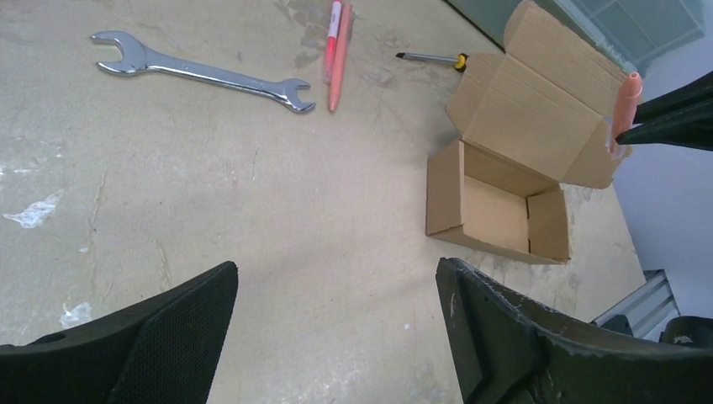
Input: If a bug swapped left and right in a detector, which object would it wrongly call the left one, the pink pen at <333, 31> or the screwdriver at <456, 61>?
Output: The screwdriver
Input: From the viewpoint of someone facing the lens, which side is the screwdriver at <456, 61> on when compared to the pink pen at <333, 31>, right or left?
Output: Left
